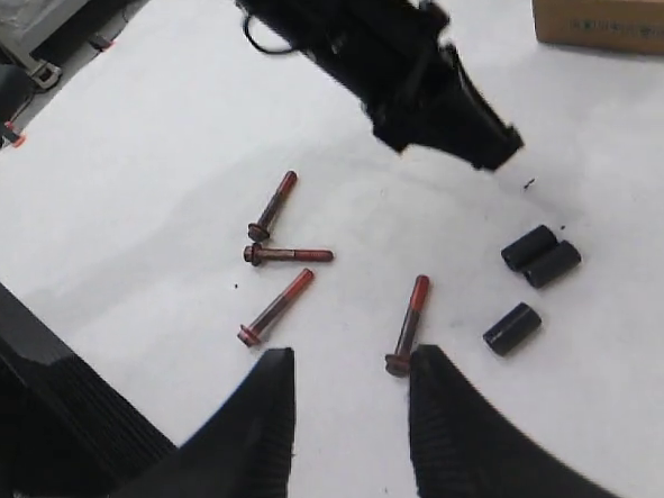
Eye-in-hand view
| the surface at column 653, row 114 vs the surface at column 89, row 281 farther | surface at column 89, row 281 |
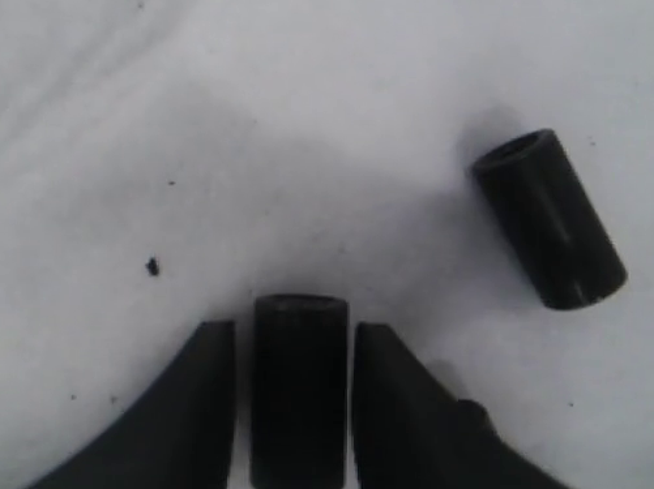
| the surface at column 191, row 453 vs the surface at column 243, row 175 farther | surface at column 243, row 175 |
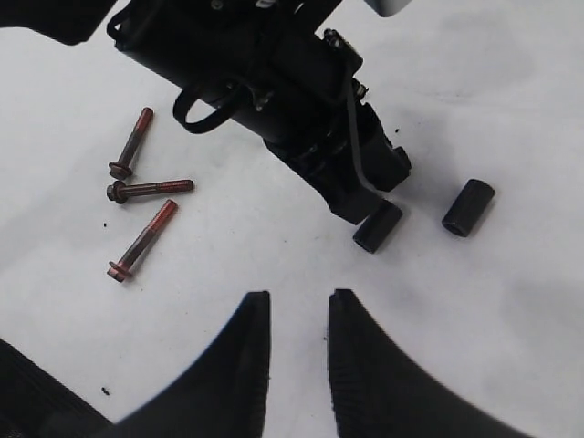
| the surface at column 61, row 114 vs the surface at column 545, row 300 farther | surface at column 61, row 114 |
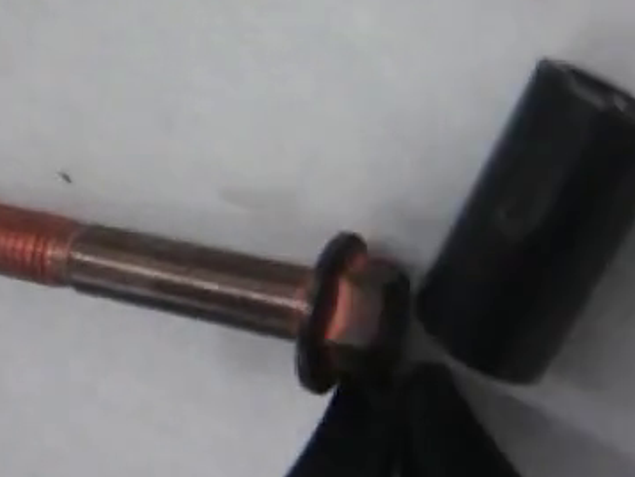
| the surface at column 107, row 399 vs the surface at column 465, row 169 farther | surface at column 107, row 399 |
